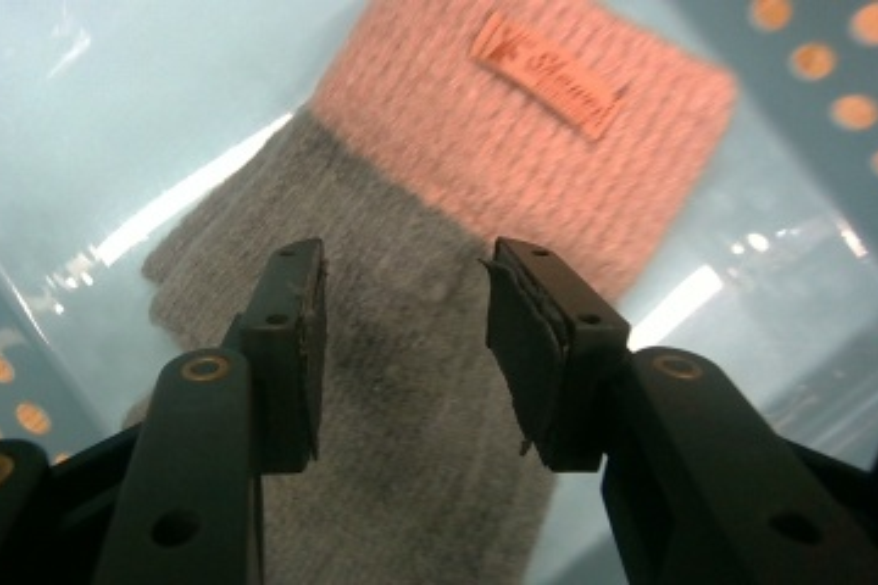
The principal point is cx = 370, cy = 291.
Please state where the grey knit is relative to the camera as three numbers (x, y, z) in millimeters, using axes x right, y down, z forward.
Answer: 6, 29, 137
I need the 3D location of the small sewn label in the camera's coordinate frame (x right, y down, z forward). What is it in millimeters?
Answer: 47, -57, 139
